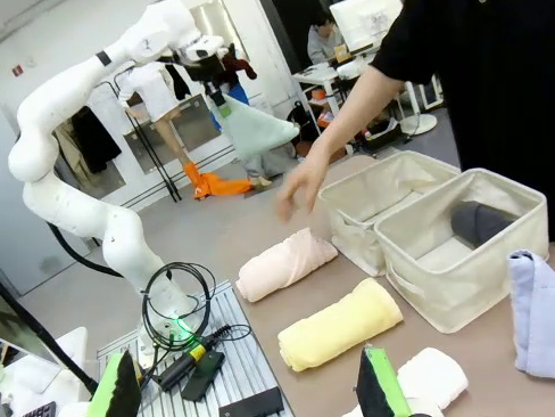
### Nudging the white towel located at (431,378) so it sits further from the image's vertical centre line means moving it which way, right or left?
right

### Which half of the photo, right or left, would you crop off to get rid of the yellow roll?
right

